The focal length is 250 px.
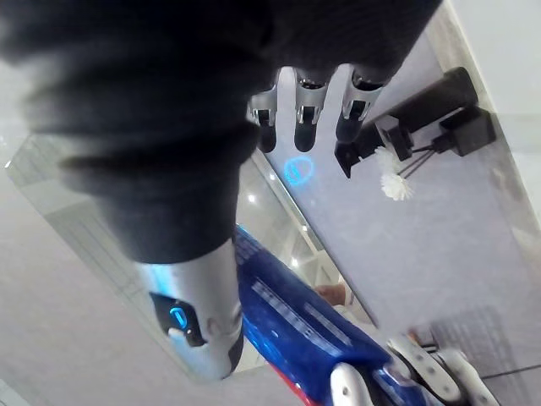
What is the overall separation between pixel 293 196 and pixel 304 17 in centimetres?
43.8

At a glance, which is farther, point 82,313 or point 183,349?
point 82,313

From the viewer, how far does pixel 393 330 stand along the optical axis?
540 mm

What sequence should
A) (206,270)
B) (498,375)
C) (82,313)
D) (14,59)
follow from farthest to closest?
1. (82,313)
2. (498,375)
3. (206,270)
4. (14,59)

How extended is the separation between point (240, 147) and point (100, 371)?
110.9 centimetres

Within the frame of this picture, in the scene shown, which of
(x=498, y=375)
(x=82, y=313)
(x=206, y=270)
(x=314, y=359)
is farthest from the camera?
(x=82, y=313)

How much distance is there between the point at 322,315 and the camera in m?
0.151

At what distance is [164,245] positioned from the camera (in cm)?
6.4

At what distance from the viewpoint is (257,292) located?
15.2 centimetres

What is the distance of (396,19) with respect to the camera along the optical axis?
2.56 inches

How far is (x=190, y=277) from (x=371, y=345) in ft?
0.462

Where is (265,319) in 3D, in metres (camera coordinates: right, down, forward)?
(0.001, 0.063, 0.147)

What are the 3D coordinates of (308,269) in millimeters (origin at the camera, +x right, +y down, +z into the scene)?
(97, 123, 536)

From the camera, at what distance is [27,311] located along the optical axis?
32.69 inches

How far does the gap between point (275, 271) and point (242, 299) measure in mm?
27

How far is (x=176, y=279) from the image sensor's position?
69 millimetres

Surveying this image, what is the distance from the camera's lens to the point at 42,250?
29.63 inches

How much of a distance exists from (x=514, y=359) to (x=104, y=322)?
105.8 cm

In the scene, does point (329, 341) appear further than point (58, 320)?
No

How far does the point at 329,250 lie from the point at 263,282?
383 millimetres

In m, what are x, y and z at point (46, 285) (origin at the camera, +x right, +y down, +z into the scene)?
(-0.673, 0.233, 0.788)

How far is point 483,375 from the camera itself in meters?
0.536

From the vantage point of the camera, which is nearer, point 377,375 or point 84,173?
point 84,173
